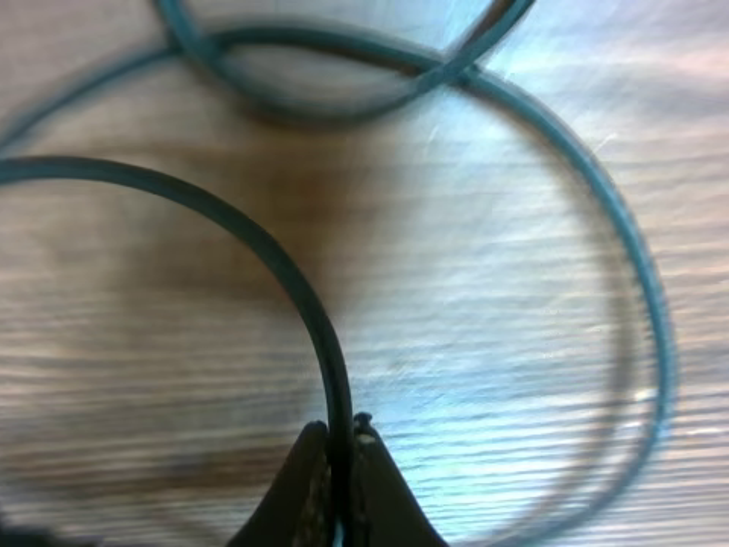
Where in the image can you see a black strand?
[258, 242]

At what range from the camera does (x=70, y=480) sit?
0.442 ft

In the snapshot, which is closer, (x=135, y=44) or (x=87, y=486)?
(x=135, y=44)

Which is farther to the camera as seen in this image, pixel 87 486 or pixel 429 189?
pixel 87 486

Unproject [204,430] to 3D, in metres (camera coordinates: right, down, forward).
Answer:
(-0.043, 0.042, 0.131)

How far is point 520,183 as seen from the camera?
0.373ft

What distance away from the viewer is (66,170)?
0.111m

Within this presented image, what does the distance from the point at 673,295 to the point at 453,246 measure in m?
0.056

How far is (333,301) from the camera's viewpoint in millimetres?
121

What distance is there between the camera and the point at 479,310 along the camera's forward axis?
12.2 centimetres

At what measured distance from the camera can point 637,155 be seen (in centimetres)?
11.3

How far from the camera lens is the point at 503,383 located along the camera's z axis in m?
0.128

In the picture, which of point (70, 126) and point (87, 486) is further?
point (87, 486)

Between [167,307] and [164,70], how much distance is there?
0.055 m

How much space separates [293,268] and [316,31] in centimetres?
5.3

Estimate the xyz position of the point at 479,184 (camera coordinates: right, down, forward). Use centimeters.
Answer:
(2.6, -2.0, 11.4)

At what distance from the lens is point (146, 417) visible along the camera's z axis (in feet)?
0.425

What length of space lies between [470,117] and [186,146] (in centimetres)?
6.4
